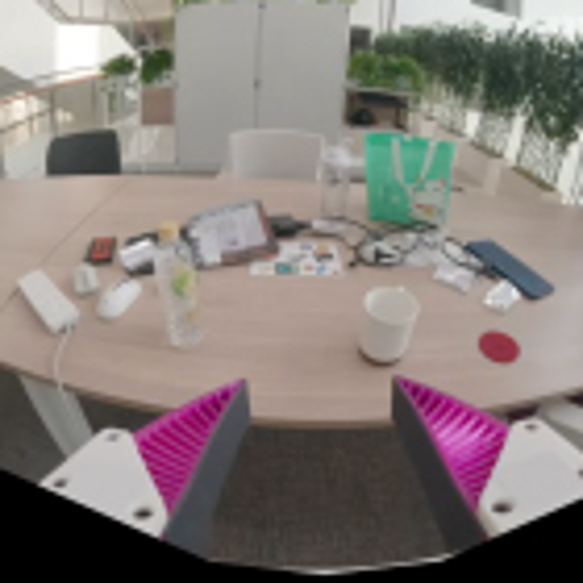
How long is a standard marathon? A standard marathon is about 42.2 kilometres long.
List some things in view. Mug, bottle, bag, cables, chairs, plants
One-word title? Clutter
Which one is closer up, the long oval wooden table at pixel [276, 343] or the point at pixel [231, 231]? The long oval wooden table
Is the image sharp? No, it looks blurry and low in resolution.
